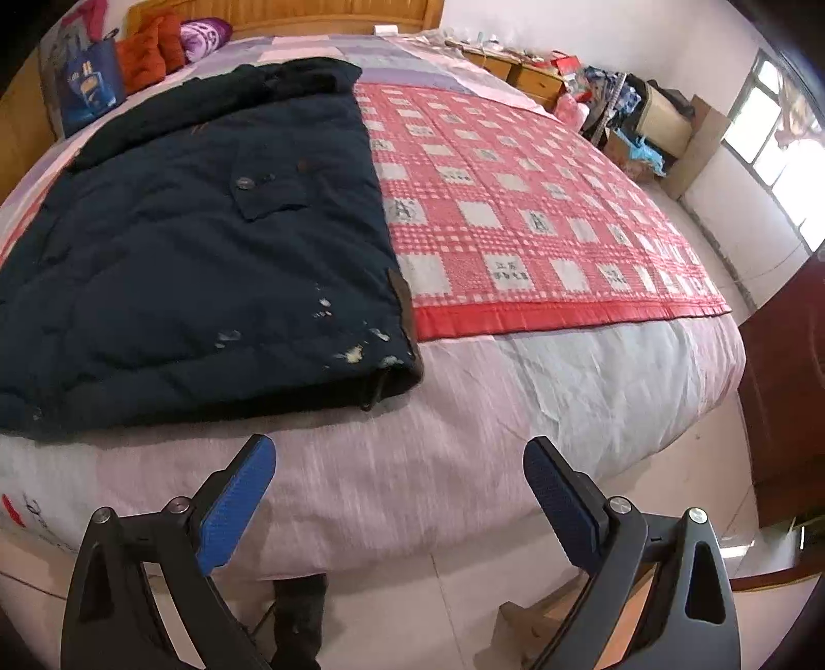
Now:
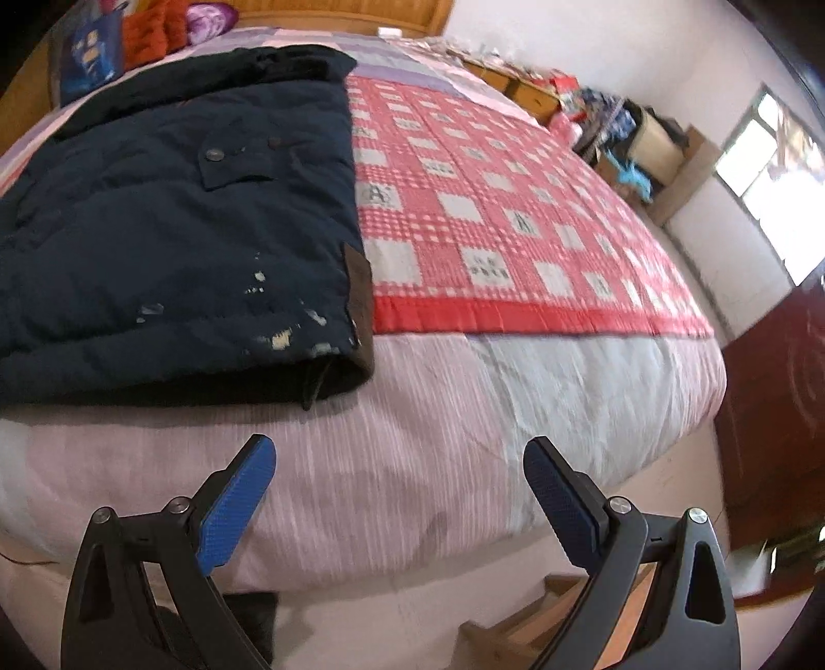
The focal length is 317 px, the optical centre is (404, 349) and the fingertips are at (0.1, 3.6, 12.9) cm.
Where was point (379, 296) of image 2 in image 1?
[416, 308]
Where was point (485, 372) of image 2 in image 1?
[512, 368]
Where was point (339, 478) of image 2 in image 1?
[395, 467]
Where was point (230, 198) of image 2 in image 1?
[273, 229]
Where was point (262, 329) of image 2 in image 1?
[335, 347]
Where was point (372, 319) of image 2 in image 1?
[414, 330]
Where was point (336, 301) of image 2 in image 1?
[393, 320]
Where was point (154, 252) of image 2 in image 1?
[213, 285]
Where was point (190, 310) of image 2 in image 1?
[266, 335]
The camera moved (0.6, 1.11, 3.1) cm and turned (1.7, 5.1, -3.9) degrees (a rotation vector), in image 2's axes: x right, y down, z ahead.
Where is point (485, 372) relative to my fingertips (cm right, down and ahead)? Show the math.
In image 1: (512, 368)
Lens distortion: too large to triangulate
Depth by eye ≈ 20.3 cm
Right of the camera = (x − centre x) × depth ÷ focal length = (485 − 404) × 20.3 ÷ 317 = 5.2 cm
Down from the camera = (y − centre y) × depth ÷ focal length = (372 − 349) × 20.3 ÷ 317 = 1.5 cm
From the fingertips = (right, down, depth) − fingertips = (5.2, 1.5, 20.3) − (0.1, 3.6, 12.9) = (5.1, -2.1, 7.4) cm
Would closing now pinch that exact spot? no
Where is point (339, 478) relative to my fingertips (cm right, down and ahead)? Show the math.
In image 1: (395, 467)
Lens distortion: too large to triangulate
Depth by eye ≈ 14.8 cm
Right of the camera ≈ -3.3 cm
Down from the camera ≈ 6.5 cm
From the fingertips = (right, down, depth) − fingertips = (-3.3, 6.5, 14.8) − (0.1, 3.6, 12.9) = (-3.4, 2.9, 1.9) cm
Would closing now pinch that exact spot? no
